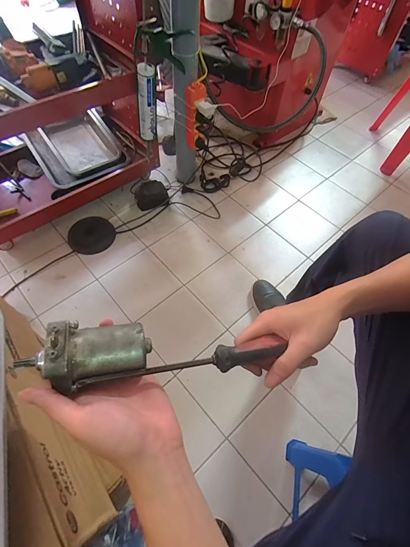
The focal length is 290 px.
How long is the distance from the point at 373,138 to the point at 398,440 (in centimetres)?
140.2

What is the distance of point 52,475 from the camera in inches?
12.42

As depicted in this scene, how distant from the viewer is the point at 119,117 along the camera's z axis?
112.1 cm

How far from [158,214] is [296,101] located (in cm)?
77.5

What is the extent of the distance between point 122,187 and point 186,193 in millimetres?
249

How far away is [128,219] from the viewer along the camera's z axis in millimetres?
1038

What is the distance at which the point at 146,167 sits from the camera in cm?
109.5

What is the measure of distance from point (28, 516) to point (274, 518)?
0.56 meters

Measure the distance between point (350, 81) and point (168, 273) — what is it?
60.58 inches

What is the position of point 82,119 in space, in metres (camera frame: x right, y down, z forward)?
(-0.468, -0.587, 1.106)

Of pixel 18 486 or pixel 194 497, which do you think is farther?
pixel 18 486

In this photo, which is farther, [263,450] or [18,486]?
[263,450]

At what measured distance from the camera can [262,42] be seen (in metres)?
1.00

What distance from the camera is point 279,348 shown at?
12.45 inches

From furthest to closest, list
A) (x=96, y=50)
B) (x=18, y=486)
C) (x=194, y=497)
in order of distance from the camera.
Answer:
(x=96, y=50)
(x=18, y=486)
(x=194, y=497)

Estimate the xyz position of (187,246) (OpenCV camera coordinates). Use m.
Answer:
(-0.061, -0.093, 0.999)

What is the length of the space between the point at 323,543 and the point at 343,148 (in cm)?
138.8

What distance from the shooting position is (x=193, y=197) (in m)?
1.10

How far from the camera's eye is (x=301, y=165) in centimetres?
122.1

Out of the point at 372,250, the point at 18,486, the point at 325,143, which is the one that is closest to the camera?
the point at 18,486

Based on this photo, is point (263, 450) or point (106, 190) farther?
point (106, 190)

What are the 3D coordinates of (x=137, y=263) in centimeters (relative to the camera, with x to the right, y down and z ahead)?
(-22.0, -3.4, 94.8)

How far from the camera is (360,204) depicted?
1127 millimetres
